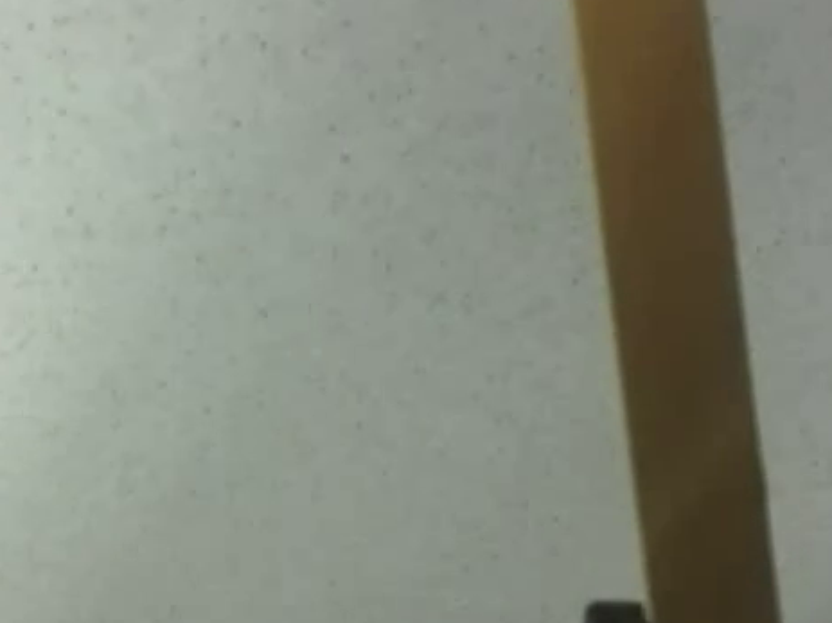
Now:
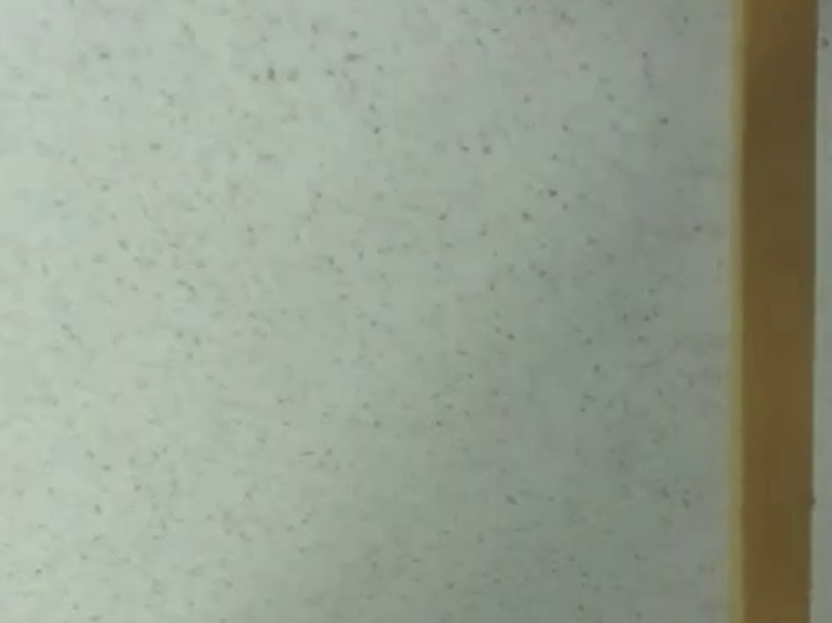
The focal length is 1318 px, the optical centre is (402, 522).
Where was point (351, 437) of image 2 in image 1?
[60, 247]
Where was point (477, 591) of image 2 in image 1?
[238, 415]
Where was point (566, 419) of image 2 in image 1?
[317, 218]
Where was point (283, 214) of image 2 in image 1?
out of view
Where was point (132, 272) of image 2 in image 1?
out of view
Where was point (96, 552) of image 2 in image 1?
out of view
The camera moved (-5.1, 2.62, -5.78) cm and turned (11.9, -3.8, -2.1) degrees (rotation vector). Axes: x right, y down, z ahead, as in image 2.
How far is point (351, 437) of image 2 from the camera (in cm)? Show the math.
Same point in image 1: (60, 247)
Lens distortion: small
Corrected for the turn = (60, 247) rotated by (-11.9, 3.8, 2.1) degrees = (163, 516)
Disparity in x = 163 - 351 = -188 px
Pixels from centre = 163 - 402 = -239 px
Depth = (focal length * move right - pixels from centre * move ahead) / disparity = (1318 * (-5.1) - (-239) * (-5.78)) / (-188) = (-6721.8 - 1381.42) / (-188) = -8103.22 / (-188) = 43.1 cm
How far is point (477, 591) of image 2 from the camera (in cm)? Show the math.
Same point in image 1: (238, 415)
Lens distortion: small
Corrected for the turn = (238, 415) rotated by (-11.9, 3.8, 2.1) degrees = (325, 685)
Disparity in x = 325 - 477 = -152 px
Pixels from centre = 325 - 402 = -77 px
Depth = (focal length * move right - pixels from centre * move ahead) / disparity = (1318 * (-5.1) - (-77) * (-5.78)) / (-152) = (-6721.8 - 445.06) / (-152) = -7166.86 / (-152) = 47.2 cm
